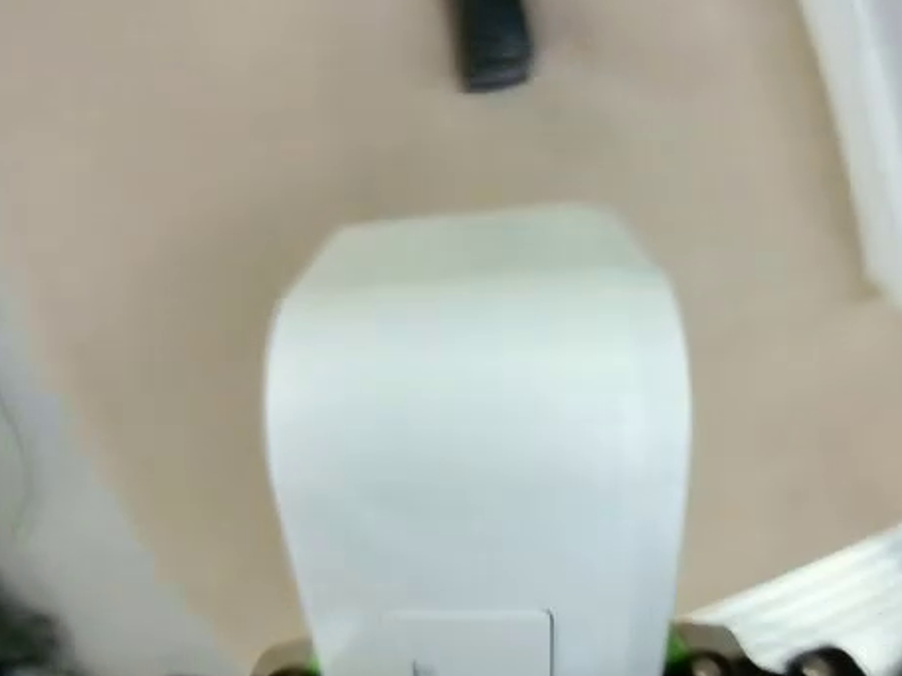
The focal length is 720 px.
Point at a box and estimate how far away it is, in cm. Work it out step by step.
Position in the image: (479, 461)
Opposite edges: (284, 532), (685, 514)
Size in pixels = √((685 − 284)² + (532 − 514)²) = 401 px
Actual size ≈ 5.0 cm
Distance = focal length × actual size / size in pixels = 720 × 5.0 / 401 = 9.0 cm
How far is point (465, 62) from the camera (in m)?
0.278
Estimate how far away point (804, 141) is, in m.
0.335
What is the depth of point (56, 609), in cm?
162.7
